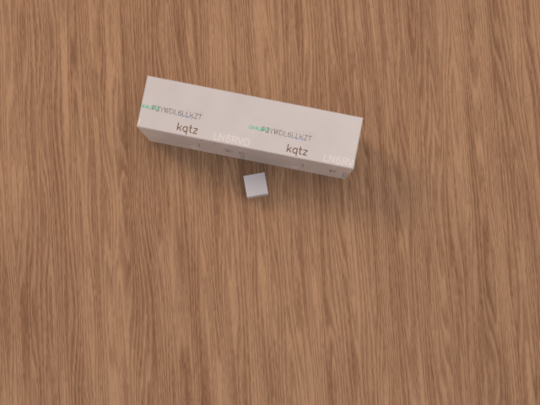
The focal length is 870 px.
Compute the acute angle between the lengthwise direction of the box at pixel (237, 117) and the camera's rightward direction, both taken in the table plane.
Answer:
Approximately 11 deg
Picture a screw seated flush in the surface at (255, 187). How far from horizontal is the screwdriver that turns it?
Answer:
Approximately 90 deg
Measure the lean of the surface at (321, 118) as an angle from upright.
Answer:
Approximately 90 deg
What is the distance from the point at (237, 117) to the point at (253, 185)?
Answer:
Approximately 0.09 meters
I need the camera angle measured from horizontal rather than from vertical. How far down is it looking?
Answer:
Approximately 86 deg
